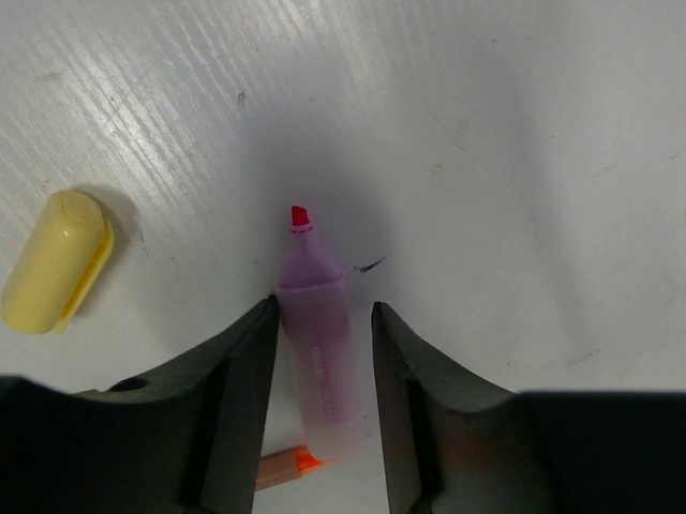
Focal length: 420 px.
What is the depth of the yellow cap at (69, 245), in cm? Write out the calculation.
Actual size ≈ 4.4 cm
Opposite edges: (26, 333), (93, 198)
Size in the image = √((93 - 26)² + (333 - 198)²) = 151 px
Depth = focal length × actual size / size in the image = 420 × 4.4 / 151 = 12.2 cm
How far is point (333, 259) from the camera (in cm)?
14.4
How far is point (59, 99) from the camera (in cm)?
11.9
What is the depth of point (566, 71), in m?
0.135
